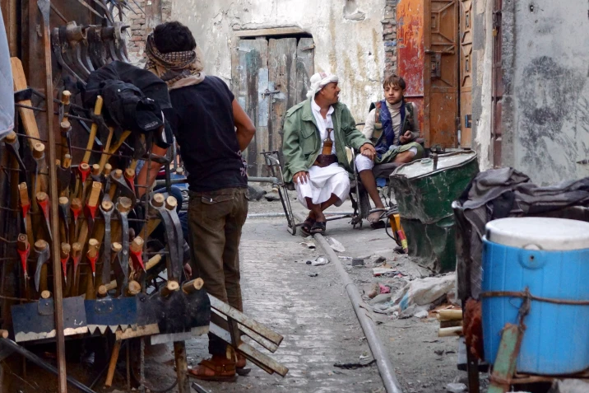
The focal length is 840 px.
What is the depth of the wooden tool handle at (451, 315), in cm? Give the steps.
Endpoints: (436, 314), (462, 314)
Actual span: about 13.6 cm
Span in the image = 462 - 436 = 26 px
Depth = focal length * actual span / span in the image = 840 * 13.6 / 26 = 439.4 cm
